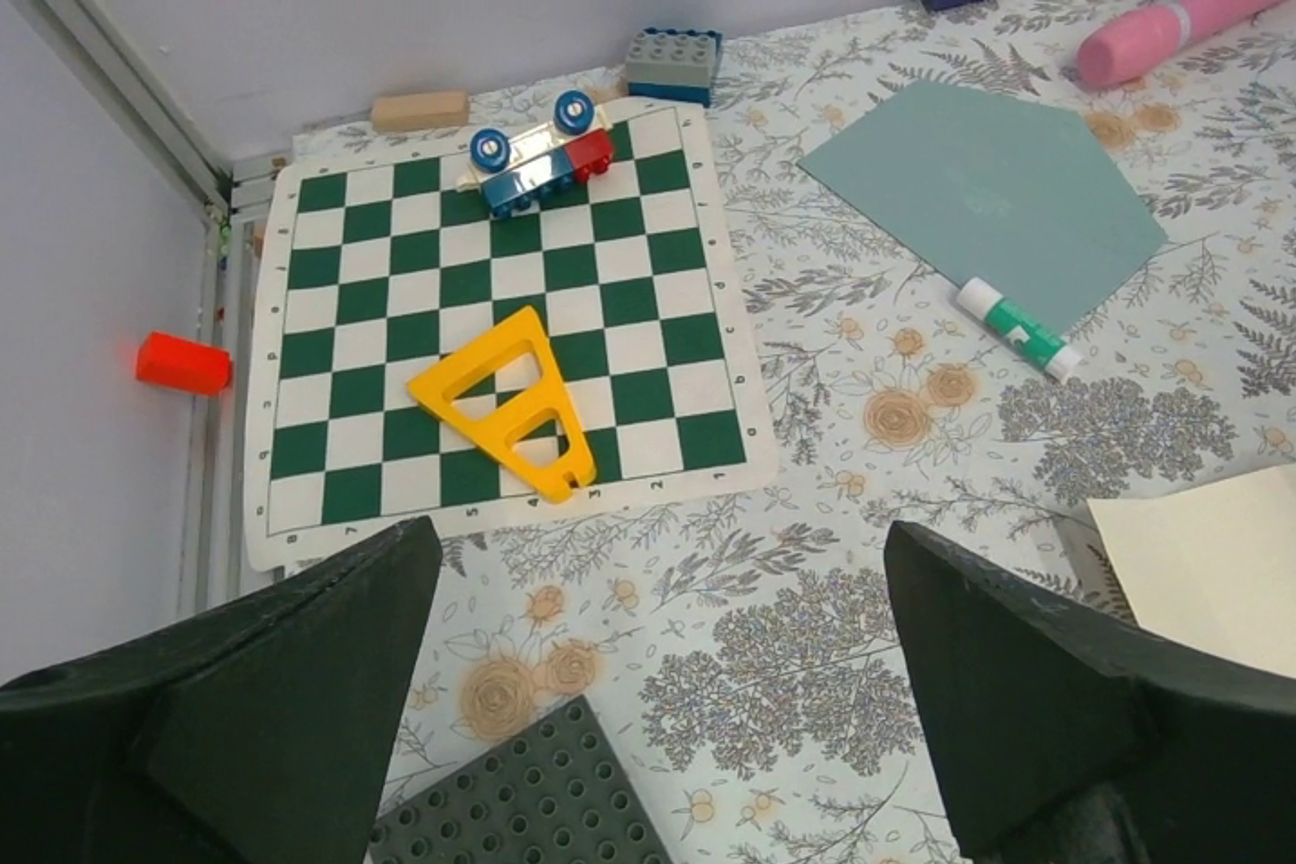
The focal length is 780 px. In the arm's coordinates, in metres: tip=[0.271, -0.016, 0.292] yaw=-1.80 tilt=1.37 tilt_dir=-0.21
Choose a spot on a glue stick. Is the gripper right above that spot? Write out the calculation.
Glue stick: at (1036, 342)
Going straight down, the gripper lands at: (710, 738)
Offset right in the picture ~ 0.203 m
Offset up in the picture ~ 0.219 m
Picture right, in the arm's axes = (cos(yaw), sin(yaw)) = (cos(-1.80), sin(-1.80)) = (-0.227, -0.974)
Picture up, in the arm's axes = (-sin(yaw), cos(yaw)) = (0.974, -0.227)
Move = offset right * picture right + offset up * picture up = 0.203 * (-0.227, -0.974) + 0.219 * (0.974, -0.227) = (0.167, -0.247) m
Target = tip + move = (0.271, -0.016) + (0.167, -0.247) = (0.438, -0.263) m
Length of the move = sqrt(0.167**2 + (-0.247)**2) = 0.298 m
Lined up (within 0.02 m)? 0.298 >= 0.02, so no
